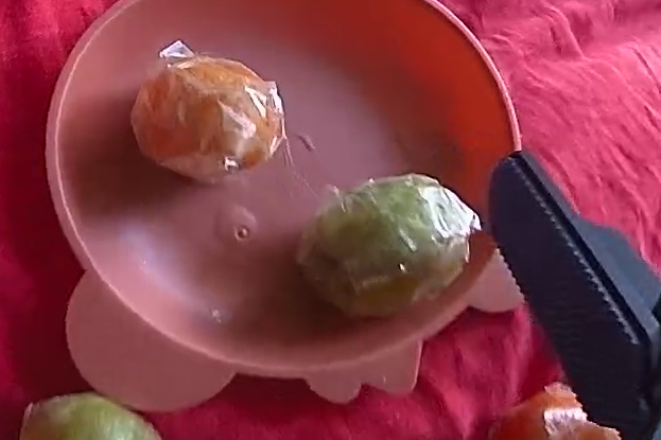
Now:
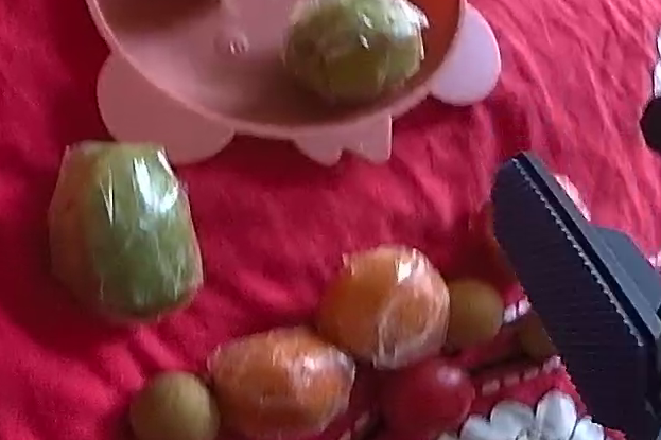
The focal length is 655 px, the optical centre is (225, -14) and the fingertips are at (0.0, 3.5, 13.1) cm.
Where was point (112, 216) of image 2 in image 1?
out of view
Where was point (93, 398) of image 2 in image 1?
out of view
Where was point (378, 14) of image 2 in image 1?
[422, 228]
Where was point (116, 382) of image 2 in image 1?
out of view
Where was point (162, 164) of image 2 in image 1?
[144, 437]
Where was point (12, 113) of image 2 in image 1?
out of view
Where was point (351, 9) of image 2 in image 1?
[391, 220]
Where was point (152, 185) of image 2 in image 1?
out of view
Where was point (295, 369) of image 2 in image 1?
out of view
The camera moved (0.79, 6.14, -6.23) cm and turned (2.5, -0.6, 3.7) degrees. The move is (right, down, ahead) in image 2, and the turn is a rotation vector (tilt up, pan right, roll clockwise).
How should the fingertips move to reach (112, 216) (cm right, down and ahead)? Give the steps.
Match in image 1: out of view, so can't triangulate
Estimated depth ≈ 16.6 cm
Right of the camera ≈ -3.0 cm
Down from the camera ≈ 6.2 cm
Offset = (right, down, depth) − fingertips = (-3.0, 6.2, 16.6) − (0.0, 3.5, 13.1) = (-3.0, 2.7, 3.5) cm
Would closing now pinch that exact spot? no
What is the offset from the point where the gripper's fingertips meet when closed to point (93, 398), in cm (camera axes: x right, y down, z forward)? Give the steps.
Match in image 1: out of view, so can't triangulate
Estimated depth ≈ 15.6 cm
Right of the camera ≈ -3.7 cm
Down from the camera ≈ 11.7 cm
Offset = (right, down, depth) − fingertips = (-3.7, 11.7, 15.6) − (0.0, 3.5, 13.1) = (-3.7, 8.2, 2.5) cm
Would closing now pinch that exact spot? no
